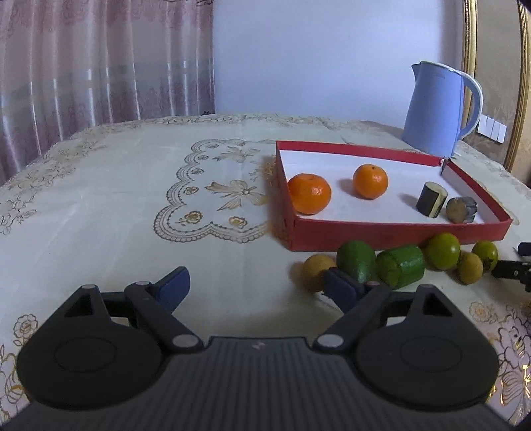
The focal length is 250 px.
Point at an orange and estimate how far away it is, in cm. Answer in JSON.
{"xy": [310, 192], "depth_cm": 23.1}
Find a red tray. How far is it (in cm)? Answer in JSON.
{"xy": [336, 159], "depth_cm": 34.8}
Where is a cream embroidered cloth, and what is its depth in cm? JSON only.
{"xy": [120, 204], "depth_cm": 25.2}
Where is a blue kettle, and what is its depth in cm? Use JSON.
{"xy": [432, 127], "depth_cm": 46.0}
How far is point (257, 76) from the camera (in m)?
1.128
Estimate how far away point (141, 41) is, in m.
0.711
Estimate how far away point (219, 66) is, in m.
1.154
